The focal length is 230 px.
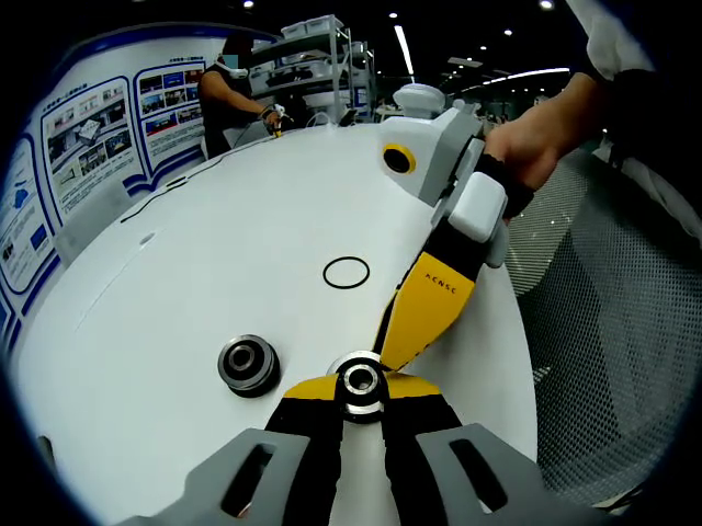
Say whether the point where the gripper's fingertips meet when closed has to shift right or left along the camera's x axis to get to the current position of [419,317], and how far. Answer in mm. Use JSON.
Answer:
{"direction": "right", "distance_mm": 25}

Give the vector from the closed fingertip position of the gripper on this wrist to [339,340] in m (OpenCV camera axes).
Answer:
(-0.016, -0.007, 0.049)

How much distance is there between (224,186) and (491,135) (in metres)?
0.566

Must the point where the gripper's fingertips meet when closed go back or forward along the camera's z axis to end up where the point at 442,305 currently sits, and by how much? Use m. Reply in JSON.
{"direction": "back", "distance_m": 0.018}

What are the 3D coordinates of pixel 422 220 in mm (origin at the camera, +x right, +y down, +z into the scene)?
(87, -63, 289)

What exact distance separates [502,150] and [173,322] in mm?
318

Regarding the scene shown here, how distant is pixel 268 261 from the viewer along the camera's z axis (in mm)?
241

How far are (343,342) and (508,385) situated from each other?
4.92 inches

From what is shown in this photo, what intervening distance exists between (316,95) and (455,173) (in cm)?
287.3

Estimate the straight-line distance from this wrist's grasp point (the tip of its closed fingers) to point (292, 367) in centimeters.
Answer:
5.9

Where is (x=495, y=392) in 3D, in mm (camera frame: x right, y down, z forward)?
(93, 83, 120)

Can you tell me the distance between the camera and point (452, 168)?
0.442 feet

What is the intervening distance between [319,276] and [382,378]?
0.125 meters

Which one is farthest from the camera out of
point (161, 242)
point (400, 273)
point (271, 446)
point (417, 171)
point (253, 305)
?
point (161, 242)

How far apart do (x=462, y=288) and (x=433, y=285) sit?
13 millimetres

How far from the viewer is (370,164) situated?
49.3 centimetres

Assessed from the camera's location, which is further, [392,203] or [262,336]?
[392,203]

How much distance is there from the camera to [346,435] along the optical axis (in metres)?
0.111

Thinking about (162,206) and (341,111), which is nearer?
(162,206)

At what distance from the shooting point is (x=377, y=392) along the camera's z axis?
115 millimetres

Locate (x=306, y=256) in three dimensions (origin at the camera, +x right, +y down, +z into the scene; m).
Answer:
(-0.052, -0.013, 0.242)

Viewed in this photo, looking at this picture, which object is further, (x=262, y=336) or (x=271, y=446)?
(x=262, y=336)

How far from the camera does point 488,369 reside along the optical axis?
13.4 cm

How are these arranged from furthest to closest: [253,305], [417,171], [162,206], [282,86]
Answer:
[282,86] → [162,206] → [253,305] → [417,171]

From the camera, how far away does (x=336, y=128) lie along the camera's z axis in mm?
1157

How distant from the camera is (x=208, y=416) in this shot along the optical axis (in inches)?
4.46

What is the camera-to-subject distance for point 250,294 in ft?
0.670
